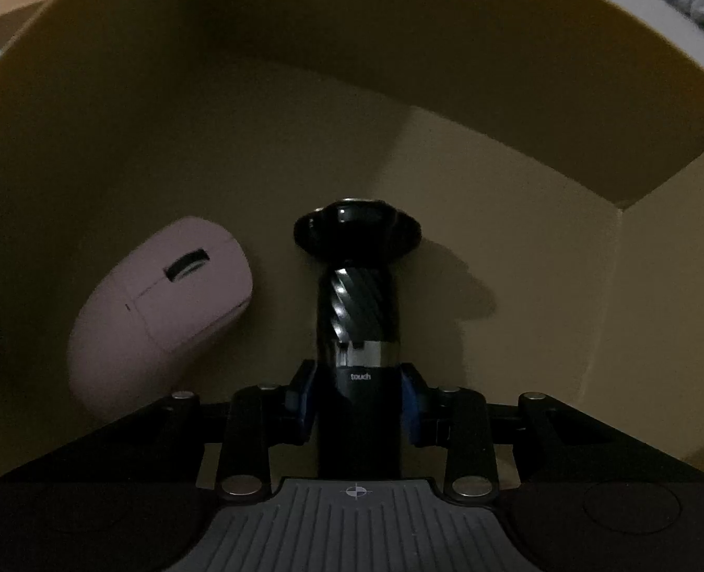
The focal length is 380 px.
Input: How far is the spot at pixel (402, 300) from the spot at pixel (223, 359)? Give it in cm. Just the number.
Output: 8.9
Input: Estimate the camera's range to the spot at pixel (564, 325). Give it in cm. Just the number.
Output: 18.5
Input: What's the depth to the spot at pixel (333, 154)? Give it in cm. Just the number.
Output: 20.5
